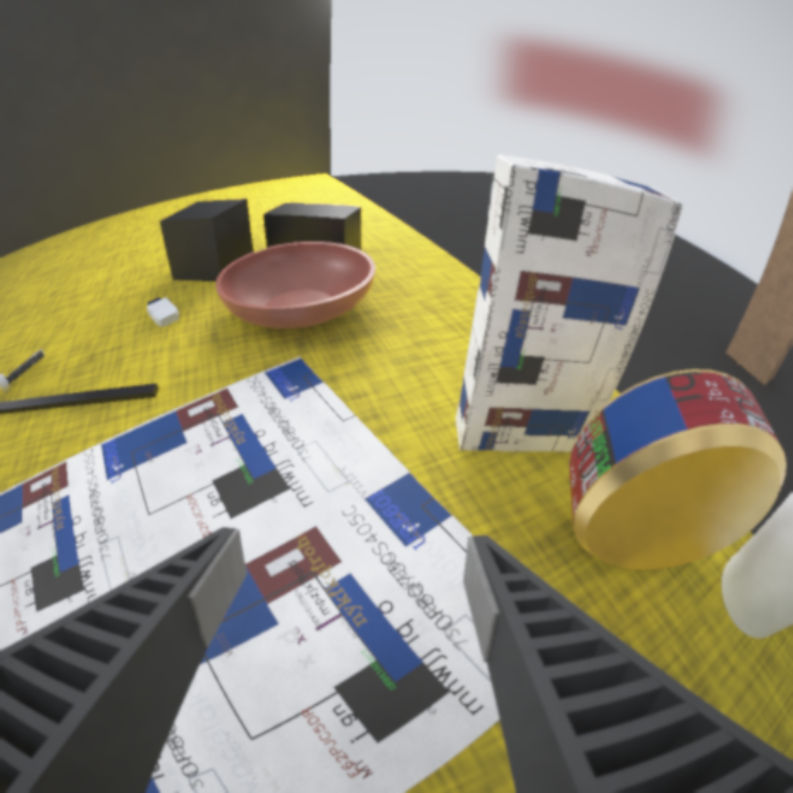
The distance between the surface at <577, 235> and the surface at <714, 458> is 3 in.
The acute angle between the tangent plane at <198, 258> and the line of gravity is 0°.
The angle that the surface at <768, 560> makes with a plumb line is 3°.
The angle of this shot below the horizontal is 42°.
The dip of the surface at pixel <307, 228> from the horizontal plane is 90°.
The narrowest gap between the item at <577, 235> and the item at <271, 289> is 4 in.
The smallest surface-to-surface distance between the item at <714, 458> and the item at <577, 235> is 1 in.
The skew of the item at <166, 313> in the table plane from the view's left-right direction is 43°.
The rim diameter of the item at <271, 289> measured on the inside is 4 in.
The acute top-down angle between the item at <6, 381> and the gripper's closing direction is 65°.
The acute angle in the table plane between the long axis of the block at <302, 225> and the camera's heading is 76°.
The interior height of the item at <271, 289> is 1 in.
